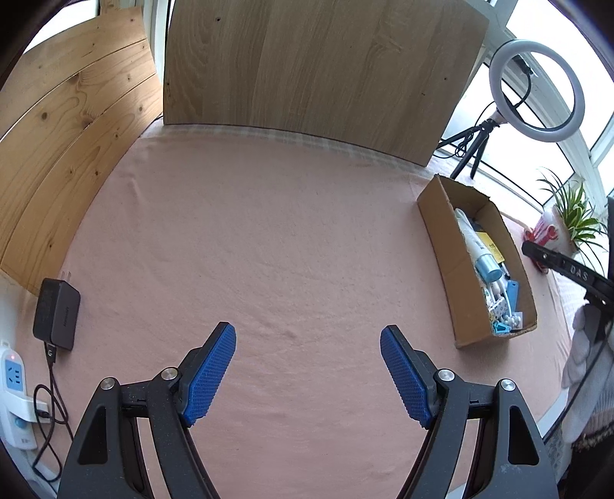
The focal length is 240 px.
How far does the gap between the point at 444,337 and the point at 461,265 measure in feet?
0.31

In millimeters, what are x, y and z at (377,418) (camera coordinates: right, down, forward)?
(68, 154, 188)

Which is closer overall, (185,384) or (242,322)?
(185,384)

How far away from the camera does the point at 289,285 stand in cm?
23.8

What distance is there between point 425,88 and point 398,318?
406 millimetres

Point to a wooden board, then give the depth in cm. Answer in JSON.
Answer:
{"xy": [307, 65], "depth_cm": 28.8}

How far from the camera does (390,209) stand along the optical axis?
13.19 inches

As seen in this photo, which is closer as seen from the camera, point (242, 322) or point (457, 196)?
point (242, 322)

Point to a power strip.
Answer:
(14, 392)

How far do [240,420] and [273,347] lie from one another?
0.248ft

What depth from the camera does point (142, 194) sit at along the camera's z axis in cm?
24.5

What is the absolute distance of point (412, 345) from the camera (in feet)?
0.77

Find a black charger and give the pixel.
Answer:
[56, 313]

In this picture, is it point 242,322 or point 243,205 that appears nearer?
point 242,322

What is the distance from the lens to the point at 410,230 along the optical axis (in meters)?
0.32

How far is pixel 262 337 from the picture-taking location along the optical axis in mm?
206

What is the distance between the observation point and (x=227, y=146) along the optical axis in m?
0.32

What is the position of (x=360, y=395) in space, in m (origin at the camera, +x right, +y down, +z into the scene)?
(0.050, 0.129, 0.198)

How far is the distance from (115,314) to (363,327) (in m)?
0.26

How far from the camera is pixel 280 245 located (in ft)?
0.85
